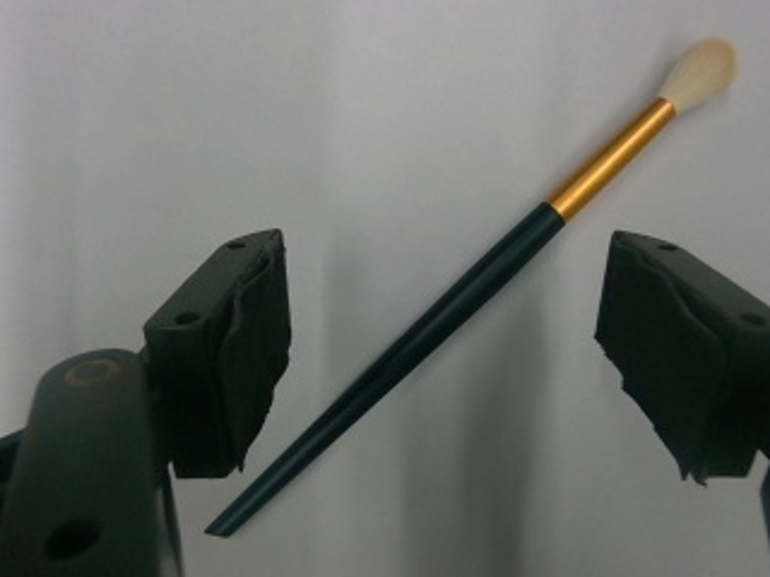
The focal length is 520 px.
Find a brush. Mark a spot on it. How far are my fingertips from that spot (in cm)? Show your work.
Where the fingertips would meet: pixel (434, 266), depth ≈ 10.8 cm
Brush: pixel (703, 70), depth ≈ 12.3 cm
Ahead = object depth − fingertip depth = 12.3 − 10.8 = 1.5 cm
Right of the fingertips ≈ 6.4 cm
Down from the fingertips ≈ -4.7 cm
Total distance = √(ahead² + right² + down²) = √(1.5² + 6.4² + (-4.7)²) = 8.1 cm
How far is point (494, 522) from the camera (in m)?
0.128
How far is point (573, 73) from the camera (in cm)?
12.3
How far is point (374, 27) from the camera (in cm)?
12.1
